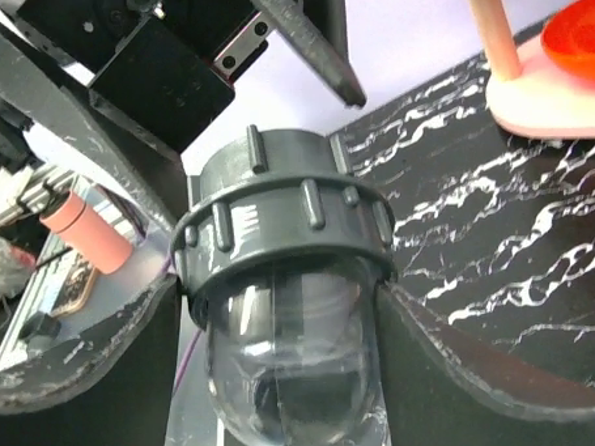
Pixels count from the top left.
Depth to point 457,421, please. 77 mm
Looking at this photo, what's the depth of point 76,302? 771 mm
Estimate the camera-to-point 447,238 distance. 498 mm
